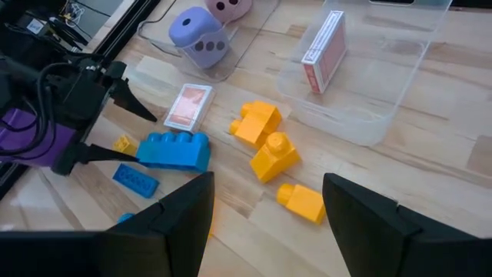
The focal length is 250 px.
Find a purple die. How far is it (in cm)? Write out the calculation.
Location: (197, 34)
Edge pixels: (178, 15), (222, 56)
Size in pixels = sqrt((222 - 178)^2 + (56 - 15)^2) = 60 px
Real size: about 10.5 cm
Distance = focal length * real size / size in pixels = 250 * 10.5 / 60 = 43.8 cm
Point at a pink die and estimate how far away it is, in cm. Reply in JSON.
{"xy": [224, 11], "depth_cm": 49.5}
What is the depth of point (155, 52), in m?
0.590
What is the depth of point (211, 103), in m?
0.449
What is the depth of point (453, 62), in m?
0.319
